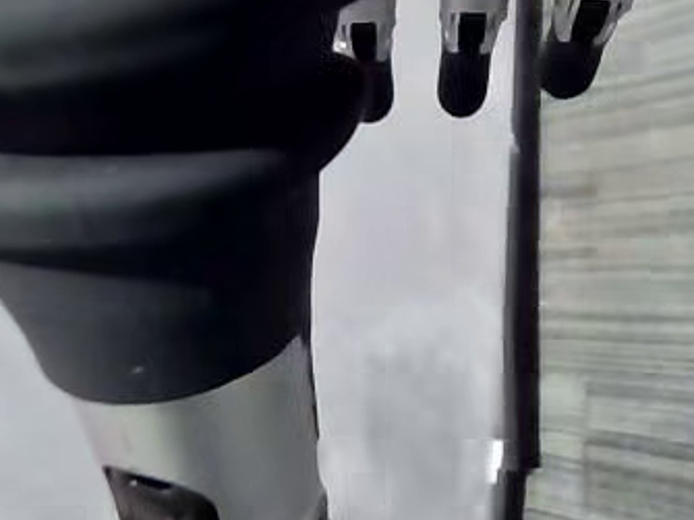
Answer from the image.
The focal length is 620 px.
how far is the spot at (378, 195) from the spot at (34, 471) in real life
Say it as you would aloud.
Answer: thirty-five centimetres
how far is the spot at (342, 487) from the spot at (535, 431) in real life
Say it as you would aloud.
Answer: twenty-seven centimetres
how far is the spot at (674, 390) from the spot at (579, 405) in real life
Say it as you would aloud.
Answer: ten centimetres
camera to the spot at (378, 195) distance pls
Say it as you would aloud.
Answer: fifty-eight centimetres
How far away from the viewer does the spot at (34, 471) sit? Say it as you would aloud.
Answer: thirty-five centimetres
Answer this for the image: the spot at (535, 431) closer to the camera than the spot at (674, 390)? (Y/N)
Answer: N
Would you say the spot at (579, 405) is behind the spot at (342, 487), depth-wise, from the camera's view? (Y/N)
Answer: Y
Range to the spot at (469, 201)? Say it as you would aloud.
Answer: sixty-nine centimetres
